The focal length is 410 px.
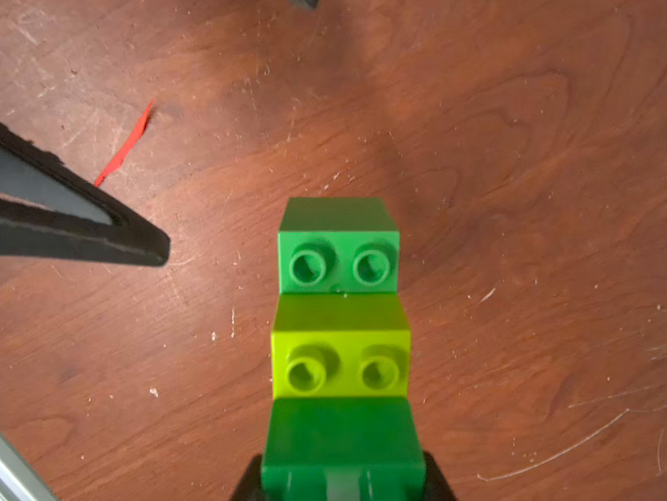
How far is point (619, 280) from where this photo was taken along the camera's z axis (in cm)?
26.0

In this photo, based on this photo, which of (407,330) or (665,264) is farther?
(665,264)

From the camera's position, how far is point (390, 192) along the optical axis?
23.5 cm

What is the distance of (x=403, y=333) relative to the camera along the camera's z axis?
0.308 ft

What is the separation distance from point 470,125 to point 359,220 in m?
0.142

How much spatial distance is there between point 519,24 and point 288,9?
0.118 metres

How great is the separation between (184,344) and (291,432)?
0.197m

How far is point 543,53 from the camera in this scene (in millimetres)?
213

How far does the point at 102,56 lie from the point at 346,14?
0.123 meters

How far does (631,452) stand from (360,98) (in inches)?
12.50

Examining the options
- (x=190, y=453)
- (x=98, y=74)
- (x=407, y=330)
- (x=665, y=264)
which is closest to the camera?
(x=407, y=330)

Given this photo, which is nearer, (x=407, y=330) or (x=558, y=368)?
(x=407, y=330)

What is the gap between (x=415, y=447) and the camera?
8.5cm

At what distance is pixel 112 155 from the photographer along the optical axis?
22.4 cm

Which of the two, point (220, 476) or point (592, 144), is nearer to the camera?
point (592, 144)

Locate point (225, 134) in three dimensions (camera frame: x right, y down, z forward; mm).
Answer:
(-57, -58, 222)

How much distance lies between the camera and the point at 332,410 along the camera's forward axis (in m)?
0.094

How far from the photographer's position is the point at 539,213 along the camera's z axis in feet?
0.797

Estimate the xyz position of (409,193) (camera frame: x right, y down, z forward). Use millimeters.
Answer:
(44, -31, 236)

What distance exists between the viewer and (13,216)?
9.6cm

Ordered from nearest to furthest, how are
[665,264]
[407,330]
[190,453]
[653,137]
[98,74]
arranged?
[407,330]
[98,74]
[653,137]
[665,264]
[190,453]

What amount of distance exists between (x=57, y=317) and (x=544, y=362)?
0.314 m

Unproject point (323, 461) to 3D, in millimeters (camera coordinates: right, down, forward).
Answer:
(-2, 38, 82)
